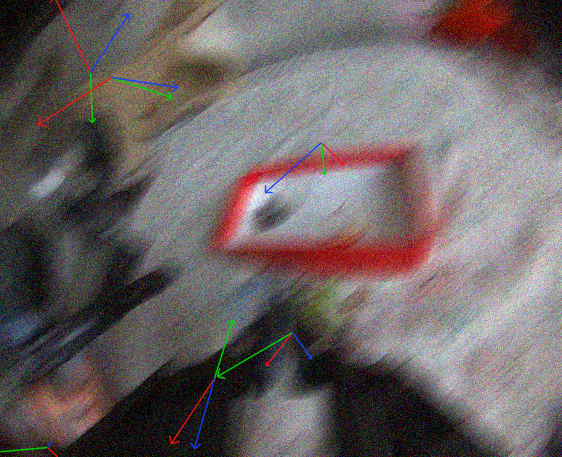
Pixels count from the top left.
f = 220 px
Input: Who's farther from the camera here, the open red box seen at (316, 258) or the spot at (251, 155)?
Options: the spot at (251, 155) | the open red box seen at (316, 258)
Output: the spot at (251, 155)
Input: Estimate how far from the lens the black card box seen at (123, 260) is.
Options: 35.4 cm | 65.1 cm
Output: 35.4 cm
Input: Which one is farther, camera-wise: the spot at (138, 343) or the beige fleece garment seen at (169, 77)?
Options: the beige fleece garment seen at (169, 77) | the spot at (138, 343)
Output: the beige fleece garment seen at (169, 77)
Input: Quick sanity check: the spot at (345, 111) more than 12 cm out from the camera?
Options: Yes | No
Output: Yes
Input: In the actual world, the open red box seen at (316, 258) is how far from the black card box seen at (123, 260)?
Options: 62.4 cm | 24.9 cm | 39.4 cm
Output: 39.4 cm
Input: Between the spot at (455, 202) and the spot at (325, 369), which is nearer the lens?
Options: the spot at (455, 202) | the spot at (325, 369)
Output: the spot at (325, 369)
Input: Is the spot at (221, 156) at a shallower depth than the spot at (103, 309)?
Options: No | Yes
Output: No
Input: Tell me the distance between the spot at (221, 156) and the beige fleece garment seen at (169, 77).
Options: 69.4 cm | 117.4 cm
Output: 69.4 cm
